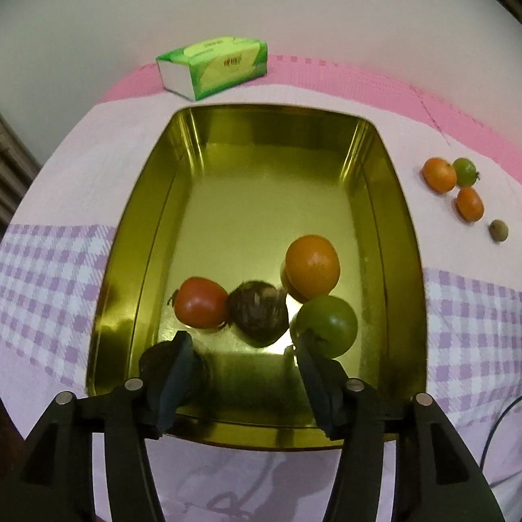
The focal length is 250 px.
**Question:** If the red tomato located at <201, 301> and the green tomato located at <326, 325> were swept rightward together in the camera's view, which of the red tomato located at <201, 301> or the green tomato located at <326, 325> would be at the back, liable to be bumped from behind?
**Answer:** the red tomato

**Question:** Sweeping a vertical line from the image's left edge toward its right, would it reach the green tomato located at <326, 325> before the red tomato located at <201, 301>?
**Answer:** no

